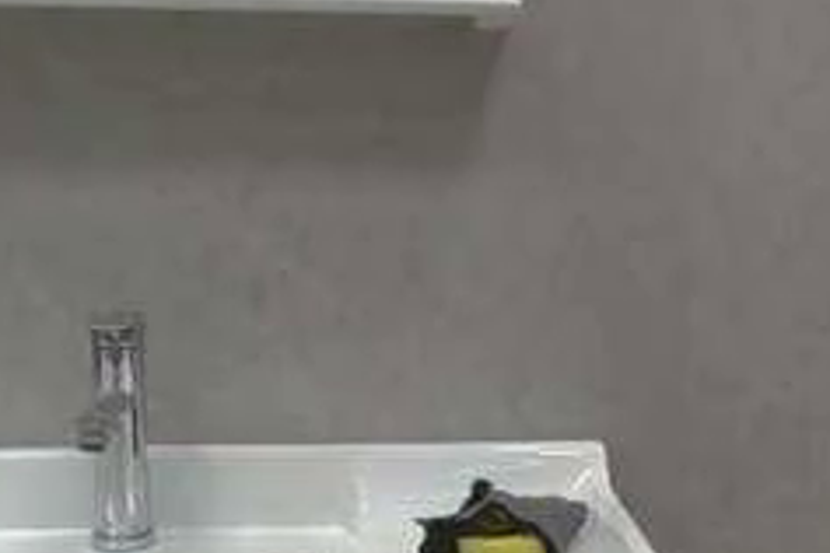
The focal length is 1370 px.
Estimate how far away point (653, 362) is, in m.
1.216
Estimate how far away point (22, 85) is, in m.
1.130
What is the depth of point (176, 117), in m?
1.147
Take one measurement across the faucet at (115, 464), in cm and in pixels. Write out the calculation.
Real size ≈ 19.0 cm
Edges: (107, 317), (120, 551)
Apparent size = √((120 - 107)² + (551 - 317)²) = 234 px
